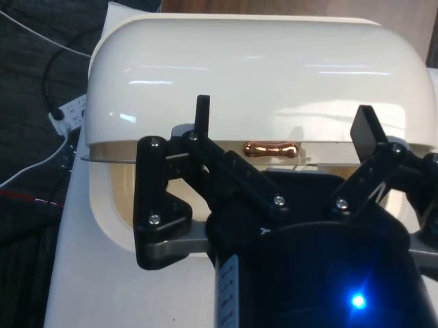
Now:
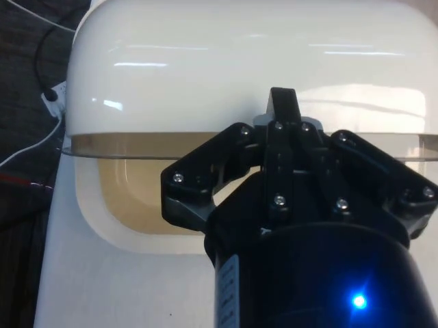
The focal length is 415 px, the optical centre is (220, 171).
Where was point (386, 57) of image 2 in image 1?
[368, 76]
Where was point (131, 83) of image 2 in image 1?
[144, 98]
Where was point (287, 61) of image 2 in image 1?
[281, 80]
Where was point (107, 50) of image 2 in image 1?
[124, 69]
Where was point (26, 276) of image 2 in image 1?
[29, 290]
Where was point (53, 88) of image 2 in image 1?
[60, 107]
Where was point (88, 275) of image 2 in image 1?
[96, 281]
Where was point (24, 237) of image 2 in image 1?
[29, 252]
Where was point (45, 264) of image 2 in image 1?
[55, 271]
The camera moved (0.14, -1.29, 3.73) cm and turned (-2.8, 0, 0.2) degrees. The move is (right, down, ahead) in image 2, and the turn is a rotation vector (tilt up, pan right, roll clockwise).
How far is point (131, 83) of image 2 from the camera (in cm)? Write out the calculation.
Match in image 1: (144, 98)
Lens distortion: small
With the camera's turn undone = (144, 98) rotated by (2.8, 0, -0.2) degrees = (143, 77)
Parallax in x = 143 − 131 = 12 px
Pixels from centre = 143 − 220 = -77 px
Depth = (focal length × move right − pixels from centre × move ahead) / parallax = (415 × 0.14 − (-77) × 3.73) / 12 = (58.1 − (-287.21)) / 12 = 345.31 / 12 = 28.8 cm
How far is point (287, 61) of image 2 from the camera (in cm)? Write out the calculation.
Match in image 1: (281, 80)
Lens distortion: small
With the camera's turn undone = (281, 80) rotated by (2.8, 0, -0.2) degrees = (281, 58)
Parallax in x = 281 − 287 = -6 px, too small to triangulate
Depth by eye ≈ 29.8 cm
